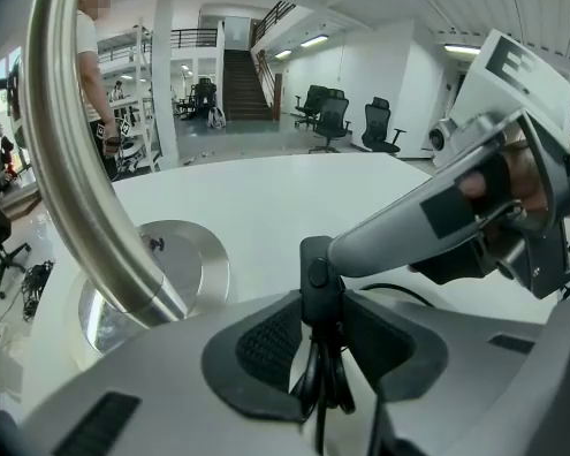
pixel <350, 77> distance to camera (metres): 2.9
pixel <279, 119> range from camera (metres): 4.3
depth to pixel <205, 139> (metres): 2.8
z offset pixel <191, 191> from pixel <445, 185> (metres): 0.2
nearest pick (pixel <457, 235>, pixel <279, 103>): pixel <457, 235>
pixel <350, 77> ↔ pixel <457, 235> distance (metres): 4.6
